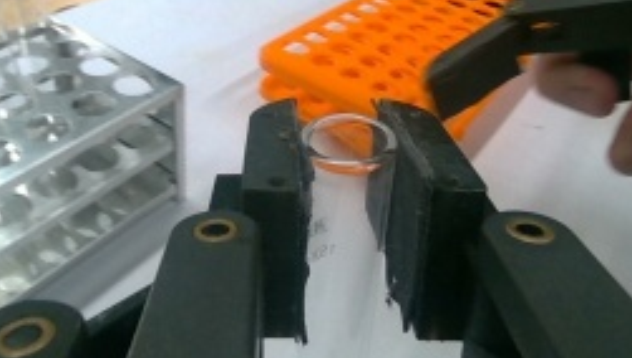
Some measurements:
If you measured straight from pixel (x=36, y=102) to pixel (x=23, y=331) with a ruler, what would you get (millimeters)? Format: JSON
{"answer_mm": 198}
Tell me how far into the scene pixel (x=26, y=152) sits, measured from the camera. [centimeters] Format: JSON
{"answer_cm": 20.5}
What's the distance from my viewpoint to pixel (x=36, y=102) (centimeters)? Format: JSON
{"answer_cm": 22.9}
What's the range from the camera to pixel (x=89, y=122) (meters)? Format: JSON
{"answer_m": 0.224}
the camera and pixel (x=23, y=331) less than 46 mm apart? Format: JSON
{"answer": false}
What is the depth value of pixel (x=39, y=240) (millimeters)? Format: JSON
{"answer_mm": 233}
